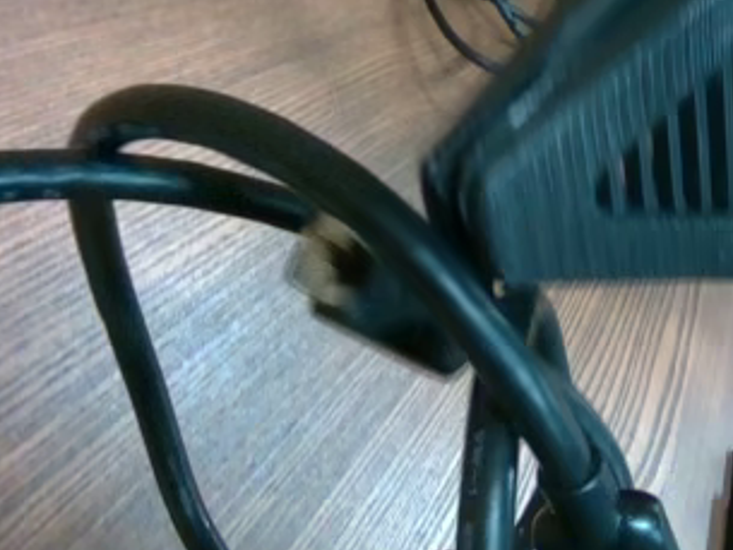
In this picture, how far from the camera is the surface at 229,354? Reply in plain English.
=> Estimated at 10.1 in.
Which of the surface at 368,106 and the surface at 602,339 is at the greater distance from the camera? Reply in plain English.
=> Probably the surface at 602,339.
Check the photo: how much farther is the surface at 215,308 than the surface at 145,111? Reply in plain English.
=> Close to 6.7 in.
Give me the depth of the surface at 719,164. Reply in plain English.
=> It's roughly 3.7 in from the lens.
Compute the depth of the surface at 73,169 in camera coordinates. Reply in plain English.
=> The camera is 3.7 in from the surface at 73,169.
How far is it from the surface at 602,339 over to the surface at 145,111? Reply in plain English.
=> Roughly 16.0 in.
